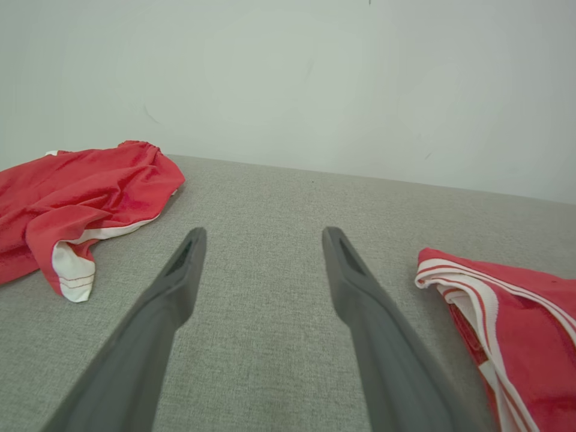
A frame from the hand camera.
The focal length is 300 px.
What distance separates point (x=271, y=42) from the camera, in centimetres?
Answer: 48.4
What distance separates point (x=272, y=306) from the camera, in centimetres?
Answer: 20.6
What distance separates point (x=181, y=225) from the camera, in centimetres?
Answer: 26.8
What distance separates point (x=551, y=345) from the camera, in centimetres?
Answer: 17.5
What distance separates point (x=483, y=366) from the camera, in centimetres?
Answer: 18.2
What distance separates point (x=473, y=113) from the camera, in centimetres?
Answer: 53.7
